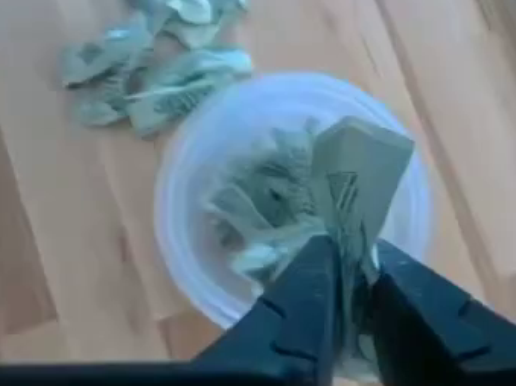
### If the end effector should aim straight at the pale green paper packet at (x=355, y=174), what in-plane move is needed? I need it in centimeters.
0.1 centimeters to the left / 1.9 centimeters up

